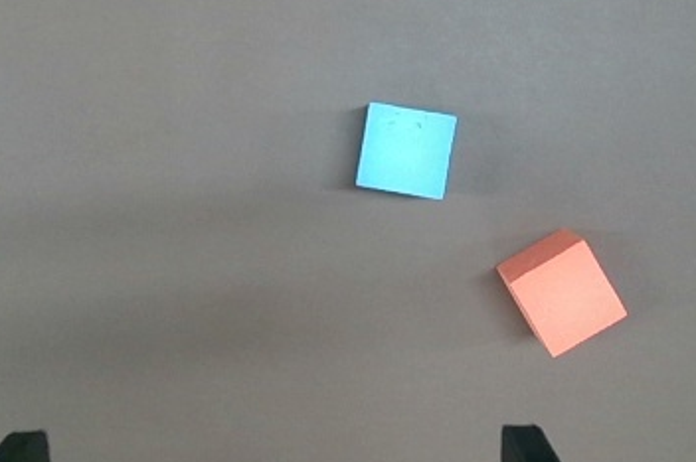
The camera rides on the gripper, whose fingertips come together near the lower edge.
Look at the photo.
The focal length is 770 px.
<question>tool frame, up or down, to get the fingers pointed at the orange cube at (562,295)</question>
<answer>Down</answer>
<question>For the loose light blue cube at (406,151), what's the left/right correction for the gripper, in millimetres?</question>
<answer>Right: 69 millimetres</answer>
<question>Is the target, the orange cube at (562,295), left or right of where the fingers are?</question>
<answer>Right</answer>
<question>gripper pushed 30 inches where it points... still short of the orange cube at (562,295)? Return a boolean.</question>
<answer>False</answer>
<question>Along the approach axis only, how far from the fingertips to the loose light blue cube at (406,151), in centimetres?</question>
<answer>About 37.2 centimetres</answer>
